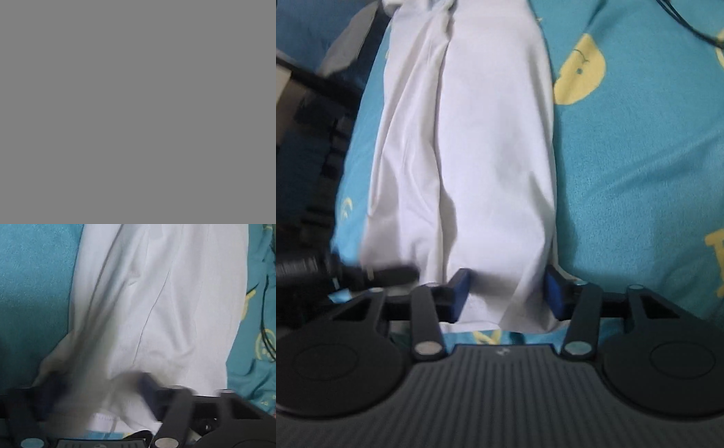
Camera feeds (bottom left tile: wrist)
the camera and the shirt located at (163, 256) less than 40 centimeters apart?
yes

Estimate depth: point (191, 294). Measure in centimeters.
It's roughly 19.9 centimeters from the lens.

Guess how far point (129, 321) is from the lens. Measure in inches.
Its depth is about 6.6 inches.

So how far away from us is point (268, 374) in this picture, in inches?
The depth is 16.7 inches.

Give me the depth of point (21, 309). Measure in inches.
Its depth is about 5.7 inches.

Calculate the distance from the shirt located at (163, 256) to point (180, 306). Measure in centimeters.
Somewhere around 4.5 centimeters.

